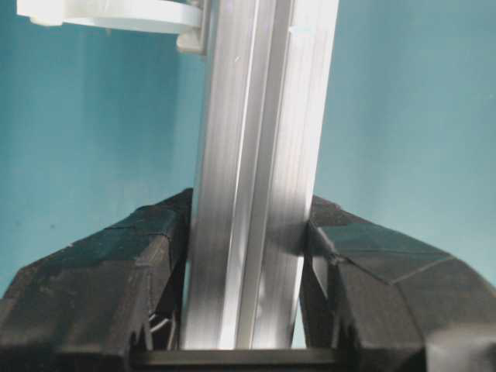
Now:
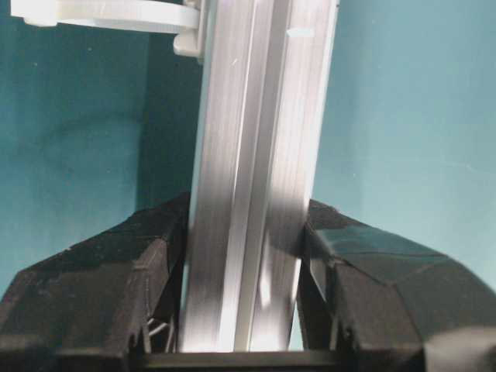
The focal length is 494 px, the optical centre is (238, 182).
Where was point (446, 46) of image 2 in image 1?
[366, 60]
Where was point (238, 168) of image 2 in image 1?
moved
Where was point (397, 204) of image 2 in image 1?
[338, 155]
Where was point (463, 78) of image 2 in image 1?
[377, 79]
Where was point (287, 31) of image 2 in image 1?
moved
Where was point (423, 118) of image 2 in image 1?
[353, 103]
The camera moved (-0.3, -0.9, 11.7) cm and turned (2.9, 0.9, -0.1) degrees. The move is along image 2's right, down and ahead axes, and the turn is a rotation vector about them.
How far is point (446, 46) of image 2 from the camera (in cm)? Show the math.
In image 1: (366, 60)
Lens distortion: small
With the camera's turn undone = (366, 60) rotated by (-2.9, -0.9, 0.1) degrees = (357, 87)
Disparity in x = 357 - 446 = -89 px
Pixels from centre = 357 - 238 = 119 px
Depth = (focal length · move right - pixels from centre · move ahead) / disparity = (494 · (-0.3) - 119 · 11.7) / (-89) = (-148.2 - 1392.3) / (-89) = -1540.5 / (-89) = 17.3 cm
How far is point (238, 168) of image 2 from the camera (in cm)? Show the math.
In image 1: it moved, so can't triangulate
Depth by eye ≈ 11.8 cm
